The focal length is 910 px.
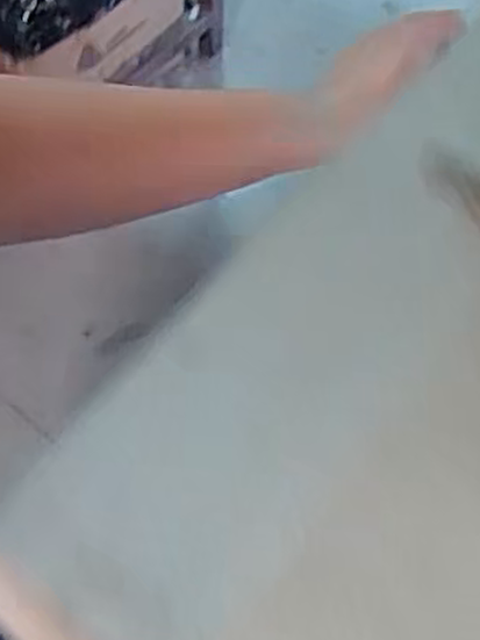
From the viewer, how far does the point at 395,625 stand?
4.30 inches

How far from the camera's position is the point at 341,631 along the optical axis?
4.32 inches

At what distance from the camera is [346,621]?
11.0 centimetres

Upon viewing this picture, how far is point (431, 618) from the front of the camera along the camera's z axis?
0.11m
